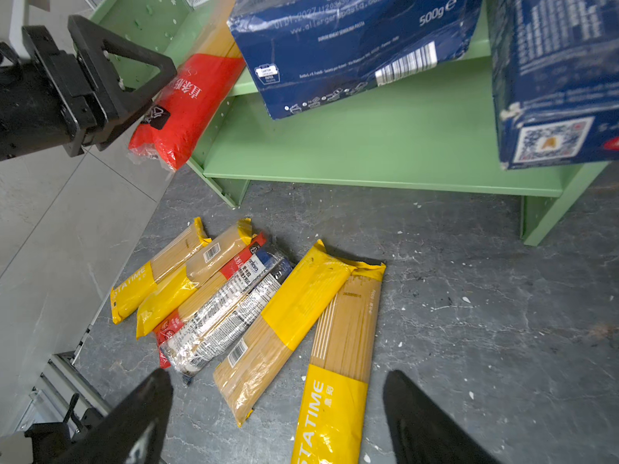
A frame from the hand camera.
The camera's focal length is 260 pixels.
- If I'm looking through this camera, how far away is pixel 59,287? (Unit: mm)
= 561
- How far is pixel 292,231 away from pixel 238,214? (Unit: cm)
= 14.4
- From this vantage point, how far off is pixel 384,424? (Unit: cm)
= 33.9
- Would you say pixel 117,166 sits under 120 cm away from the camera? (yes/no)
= Yes.
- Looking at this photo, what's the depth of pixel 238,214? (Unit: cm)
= 56.4
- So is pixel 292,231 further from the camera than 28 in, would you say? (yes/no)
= No.
